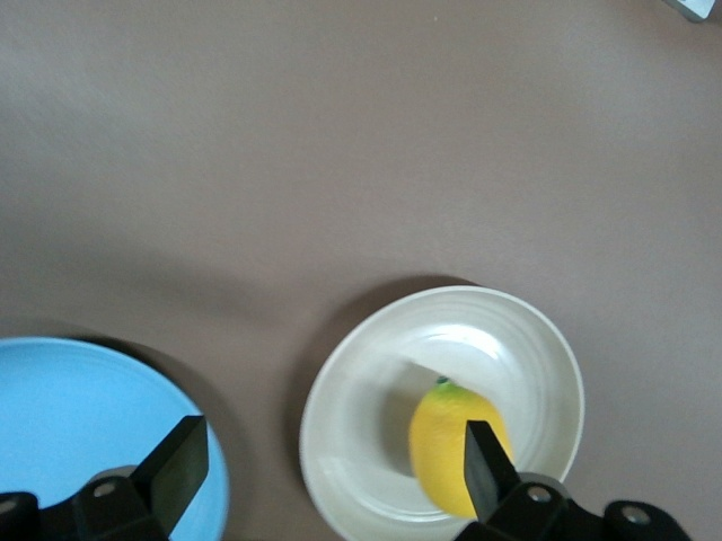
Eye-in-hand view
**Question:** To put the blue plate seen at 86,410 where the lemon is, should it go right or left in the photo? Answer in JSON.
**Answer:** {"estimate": "right"}

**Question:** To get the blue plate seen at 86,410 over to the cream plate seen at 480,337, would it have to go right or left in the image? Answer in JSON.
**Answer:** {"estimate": "right"}

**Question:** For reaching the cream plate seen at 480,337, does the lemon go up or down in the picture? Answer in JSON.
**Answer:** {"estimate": "up"}

